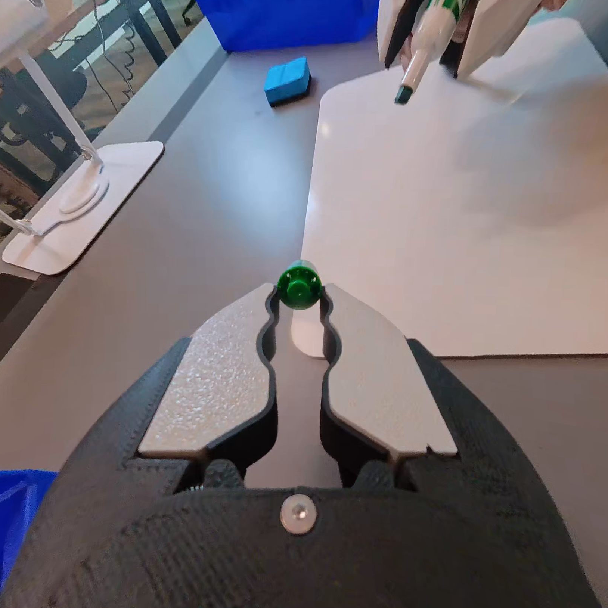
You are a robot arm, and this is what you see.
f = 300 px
Looking at this photo, would you say the spot at pixel (166,464) is nearer to the camera than the spot at pixel (14,438)? (yes/no)

yes

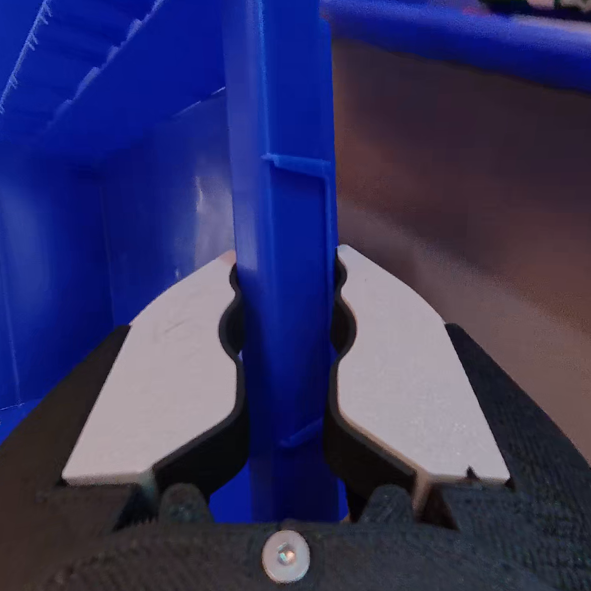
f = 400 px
Looking at this photo, would you say the spot at pixel (340,348) is nearer to the camera than the spot at pixel (436,292)? (yes/no)

yes

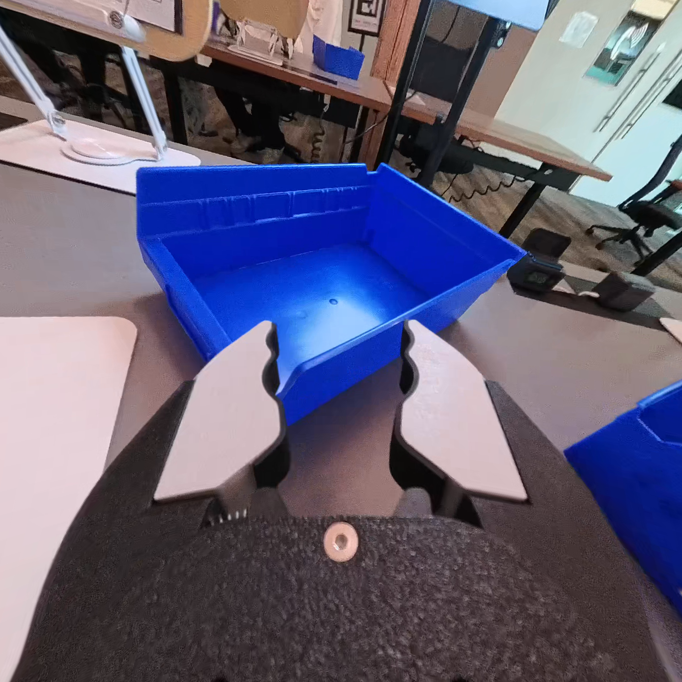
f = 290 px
Looking at this photo, would you say the spot at pixel (605,189) is nearer to the camera than the spot at pixel (508,95)? (yes/no)

no

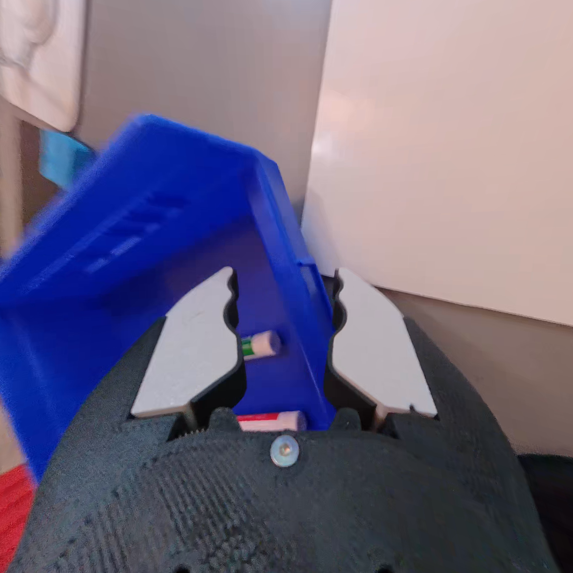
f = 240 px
Looking at this photo, would you say the spot at pixel (330,150) is nearer to the camera than the spot at pixel (116,346)? (yes/no)

yes

